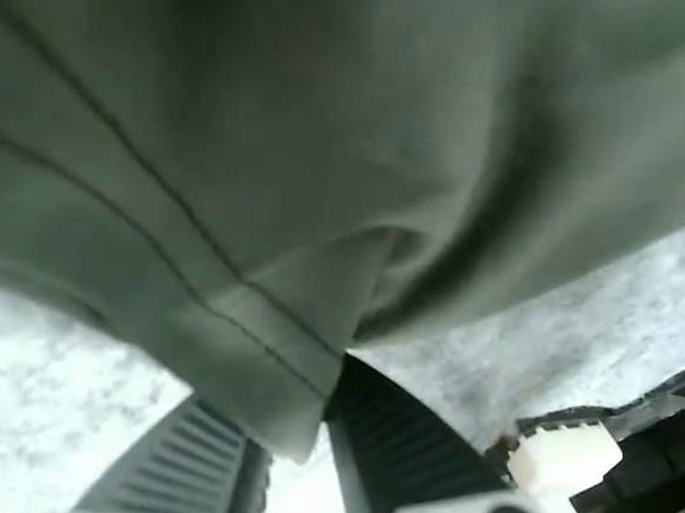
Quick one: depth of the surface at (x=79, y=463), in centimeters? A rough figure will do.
Around 14 cm.
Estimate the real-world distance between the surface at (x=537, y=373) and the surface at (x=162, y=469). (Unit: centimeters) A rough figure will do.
approx 17 cm
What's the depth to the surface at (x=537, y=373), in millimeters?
Roughly 213 mm from the viewpoint.
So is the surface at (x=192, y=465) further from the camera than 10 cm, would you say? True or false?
false
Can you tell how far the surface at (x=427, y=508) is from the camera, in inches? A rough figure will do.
Roughly 3 in.
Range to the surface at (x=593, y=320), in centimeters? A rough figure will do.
20 cm.
